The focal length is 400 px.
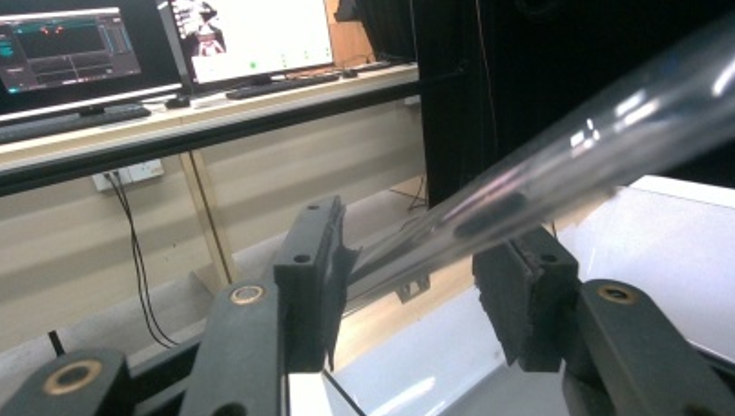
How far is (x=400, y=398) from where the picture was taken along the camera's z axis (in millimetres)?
242

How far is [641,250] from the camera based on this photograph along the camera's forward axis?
35.0 centimetres

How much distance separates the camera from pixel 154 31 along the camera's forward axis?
1355 millimetres

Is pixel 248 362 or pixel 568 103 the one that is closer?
pixel 248 362

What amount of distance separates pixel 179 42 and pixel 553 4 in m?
1.246

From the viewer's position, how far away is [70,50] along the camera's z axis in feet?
4.108

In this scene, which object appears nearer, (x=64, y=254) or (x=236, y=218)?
(x=64, y=254)

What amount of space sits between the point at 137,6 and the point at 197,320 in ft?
3.613

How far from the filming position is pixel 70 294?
1.105 metres

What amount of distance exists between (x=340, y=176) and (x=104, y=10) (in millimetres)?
952

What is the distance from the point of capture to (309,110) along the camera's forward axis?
1.019m

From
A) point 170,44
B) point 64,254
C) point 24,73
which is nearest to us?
point 64,254

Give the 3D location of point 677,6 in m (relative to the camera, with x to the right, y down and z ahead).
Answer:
(0.759, -0.494, 0.951)

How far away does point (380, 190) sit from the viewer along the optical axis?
1.726 m

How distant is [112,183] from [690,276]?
122.2 cm

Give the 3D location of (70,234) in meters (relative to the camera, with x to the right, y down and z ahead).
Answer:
(-0.800, 0.071, 1.065)

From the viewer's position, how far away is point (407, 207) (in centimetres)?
209.3

